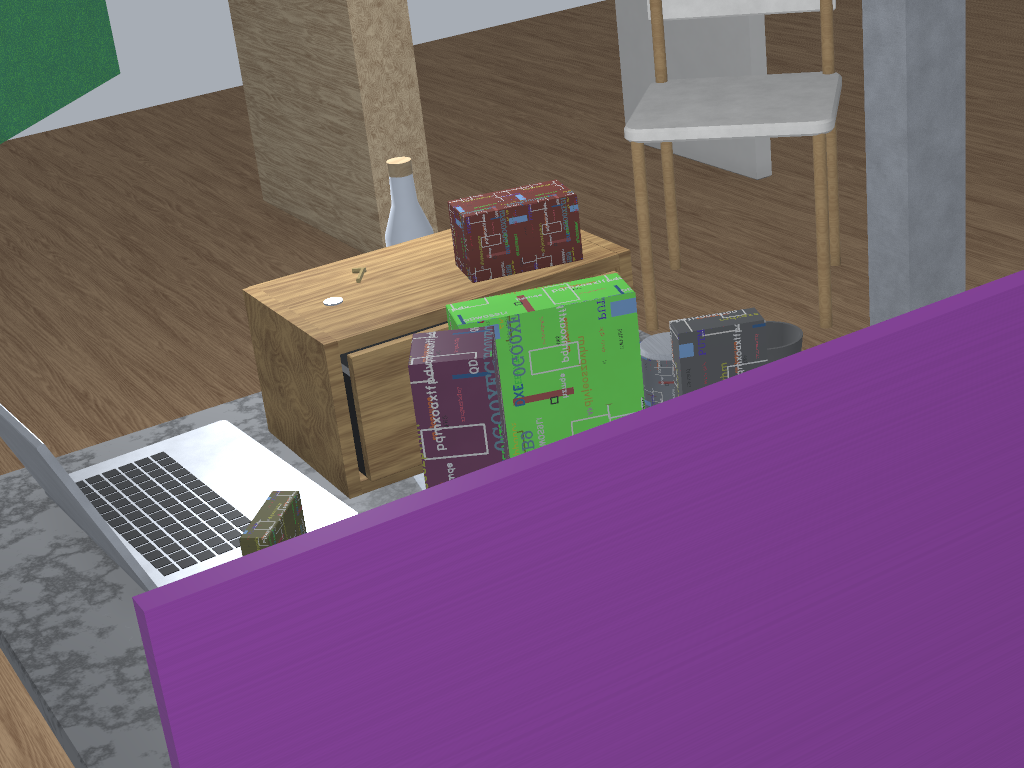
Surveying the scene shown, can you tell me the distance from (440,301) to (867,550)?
652mm

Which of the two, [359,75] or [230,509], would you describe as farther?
[359,75]

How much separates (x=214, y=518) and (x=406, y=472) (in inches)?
8.04

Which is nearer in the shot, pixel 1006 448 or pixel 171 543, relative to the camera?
pixel 1006 448

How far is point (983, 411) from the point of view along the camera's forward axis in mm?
1221

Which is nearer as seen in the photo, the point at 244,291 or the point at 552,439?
the point at 552,439

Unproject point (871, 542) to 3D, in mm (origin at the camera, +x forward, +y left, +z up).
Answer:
(1201, -259, -114)

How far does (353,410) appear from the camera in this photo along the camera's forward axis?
170.1 cm

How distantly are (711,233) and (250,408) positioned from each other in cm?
245.4

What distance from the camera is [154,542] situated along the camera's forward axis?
5.415 ft

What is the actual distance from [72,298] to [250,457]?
105.10 inches

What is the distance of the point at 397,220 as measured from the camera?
2024 mm

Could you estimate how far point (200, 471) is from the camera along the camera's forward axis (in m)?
1.790

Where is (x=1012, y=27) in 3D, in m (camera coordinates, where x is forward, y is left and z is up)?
(5.873, -1.764, 1.256)

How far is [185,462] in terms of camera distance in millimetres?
1815

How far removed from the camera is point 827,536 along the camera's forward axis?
3.856ft

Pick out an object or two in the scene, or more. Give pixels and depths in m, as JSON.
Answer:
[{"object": "laptop", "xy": [172, 497], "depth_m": 1.738}]

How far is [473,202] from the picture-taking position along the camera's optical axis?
69.92 inches
